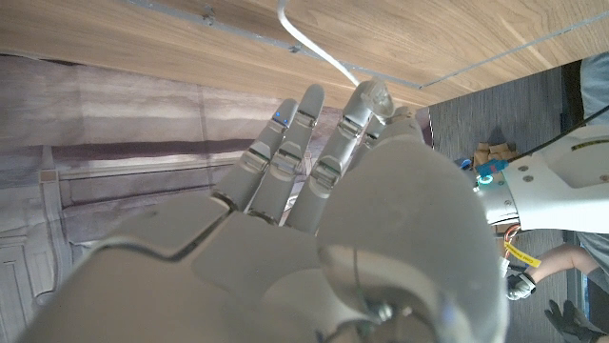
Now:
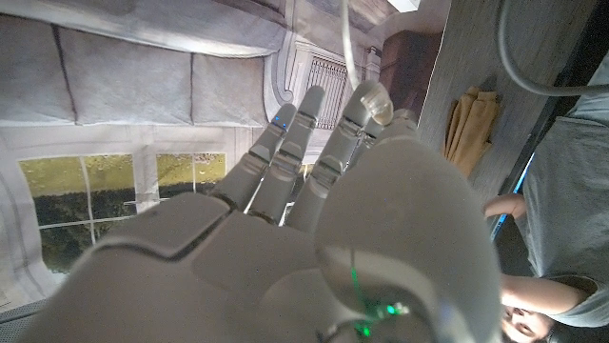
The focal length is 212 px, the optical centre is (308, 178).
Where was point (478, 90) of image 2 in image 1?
[487, 145]
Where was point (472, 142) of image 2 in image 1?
hidden
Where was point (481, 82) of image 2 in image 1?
[487, 137]
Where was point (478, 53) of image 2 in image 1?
[473, 114]
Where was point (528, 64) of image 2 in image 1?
[525, 112]
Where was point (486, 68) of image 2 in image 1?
[486, 124]
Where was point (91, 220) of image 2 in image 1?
out of view
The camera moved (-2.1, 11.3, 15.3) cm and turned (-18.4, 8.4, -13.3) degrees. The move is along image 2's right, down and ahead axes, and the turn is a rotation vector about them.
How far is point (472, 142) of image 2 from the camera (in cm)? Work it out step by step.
In image 1: hidden, so can't triangulate
Estimated depth ≈ 148.7 cm
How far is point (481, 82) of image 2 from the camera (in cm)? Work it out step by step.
In image 1: (487, 137)
Lens distortion: small, but non-square pixels can throw off triangulation
Estimated depth ≈ 152.8 cm
